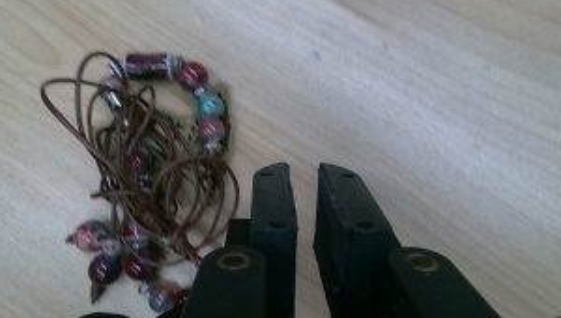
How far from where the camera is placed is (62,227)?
0.128m

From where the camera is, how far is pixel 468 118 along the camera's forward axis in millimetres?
131

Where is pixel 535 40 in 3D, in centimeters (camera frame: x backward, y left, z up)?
(-13.5, -8.2, 3.8)

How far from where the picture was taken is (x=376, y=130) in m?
0.131

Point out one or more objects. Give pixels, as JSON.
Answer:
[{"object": "necklace", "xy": [156, 173]}]

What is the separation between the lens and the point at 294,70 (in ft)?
0.443

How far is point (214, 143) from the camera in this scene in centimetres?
12.5

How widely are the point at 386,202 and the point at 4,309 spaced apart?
0.126 metres

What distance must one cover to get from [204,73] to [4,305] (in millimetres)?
98

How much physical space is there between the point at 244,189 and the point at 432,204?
0.194 feet

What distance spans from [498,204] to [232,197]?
8.3cm

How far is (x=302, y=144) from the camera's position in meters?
0.131

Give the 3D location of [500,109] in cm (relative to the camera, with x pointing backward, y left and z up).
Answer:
(-13.2, -7.0, 1.6)

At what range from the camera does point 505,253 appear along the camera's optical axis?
125mm

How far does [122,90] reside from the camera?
129 mm
